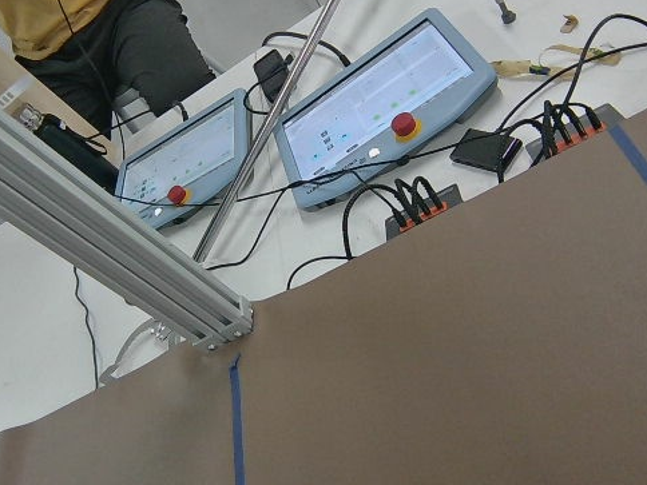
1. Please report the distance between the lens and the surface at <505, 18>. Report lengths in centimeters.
about 81.9 cm
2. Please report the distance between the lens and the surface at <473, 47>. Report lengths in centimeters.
about 78.5 cm
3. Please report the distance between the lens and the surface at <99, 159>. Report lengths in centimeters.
about 113.8 cm
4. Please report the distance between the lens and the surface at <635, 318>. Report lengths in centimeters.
about 43.2 cm
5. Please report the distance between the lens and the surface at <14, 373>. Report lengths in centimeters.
about 102.0 cm
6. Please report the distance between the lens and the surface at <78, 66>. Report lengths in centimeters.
about 143.6 cm
